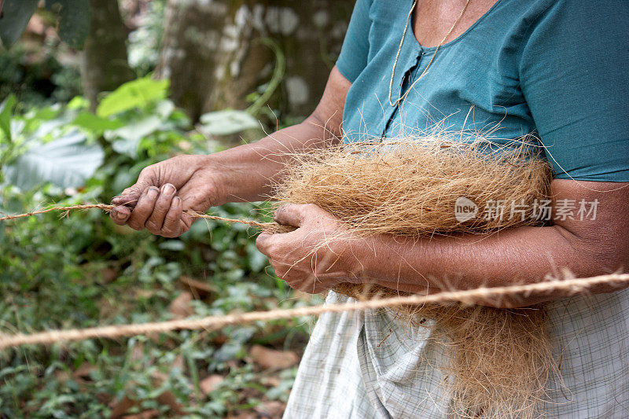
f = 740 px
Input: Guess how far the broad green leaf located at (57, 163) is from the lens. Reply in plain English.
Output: About 144.6 centimetres.
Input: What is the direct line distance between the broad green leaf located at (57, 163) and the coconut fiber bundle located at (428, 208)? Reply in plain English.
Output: Close to 93.0 centimetres.
